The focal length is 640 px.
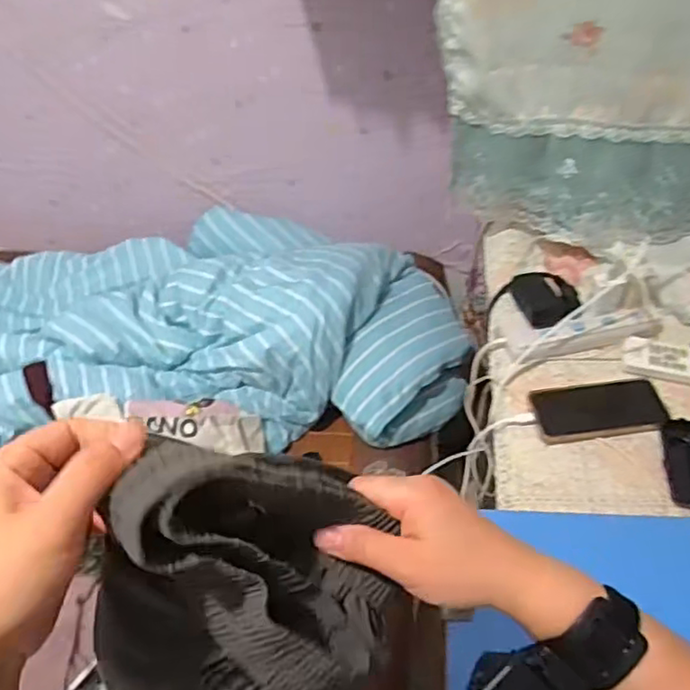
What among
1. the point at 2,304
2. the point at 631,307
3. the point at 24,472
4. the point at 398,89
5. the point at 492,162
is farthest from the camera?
the point at 2,304

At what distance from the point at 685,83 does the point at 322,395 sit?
692 mm

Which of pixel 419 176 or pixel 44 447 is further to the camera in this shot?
pixel 419 176

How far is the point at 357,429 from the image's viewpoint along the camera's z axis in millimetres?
1115

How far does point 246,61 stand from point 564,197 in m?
0.667

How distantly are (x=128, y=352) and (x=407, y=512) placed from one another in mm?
943

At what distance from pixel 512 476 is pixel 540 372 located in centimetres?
16.9

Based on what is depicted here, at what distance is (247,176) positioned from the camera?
1.400 meters

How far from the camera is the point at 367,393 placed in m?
1.103

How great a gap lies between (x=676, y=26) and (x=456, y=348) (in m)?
0.569

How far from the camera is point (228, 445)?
41.73 inches

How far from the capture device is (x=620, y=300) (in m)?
0.843

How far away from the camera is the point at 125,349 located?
1.181 metres

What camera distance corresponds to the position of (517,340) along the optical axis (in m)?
0.832

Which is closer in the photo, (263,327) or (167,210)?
(263,327)

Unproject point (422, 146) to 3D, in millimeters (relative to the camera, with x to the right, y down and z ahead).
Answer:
(155, -381, 1291)

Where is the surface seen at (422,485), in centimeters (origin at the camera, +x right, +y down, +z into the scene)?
(4.2, 7.7, 33.8)

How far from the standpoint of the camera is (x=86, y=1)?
1.191 meters

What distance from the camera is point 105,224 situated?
148.1 cm

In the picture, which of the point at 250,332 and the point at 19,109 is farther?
the point at 19,109

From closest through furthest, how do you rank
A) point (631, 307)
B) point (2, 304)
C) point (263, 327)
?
point (631, 307), point (263, 327), point (2, 304)

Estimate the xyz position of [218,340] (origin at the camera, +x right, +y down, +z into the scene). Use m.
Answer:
(-0.218, -0.003, 1.155)

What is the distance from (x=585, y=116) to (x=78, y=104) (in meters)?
0.969
